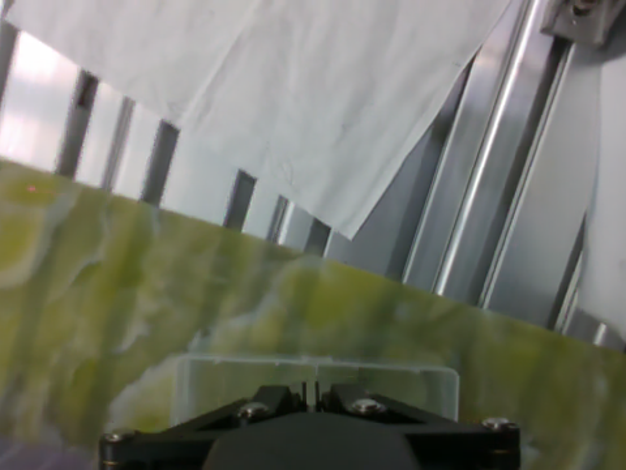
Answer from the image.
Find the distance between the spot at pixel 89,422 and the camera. around 28.7 cm
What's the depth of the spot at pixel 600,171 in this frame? around 26.8 cm
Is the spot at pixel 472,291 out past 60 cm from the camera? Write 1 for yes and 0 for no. 0
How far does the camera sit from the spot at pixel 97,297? around 28.0 cm
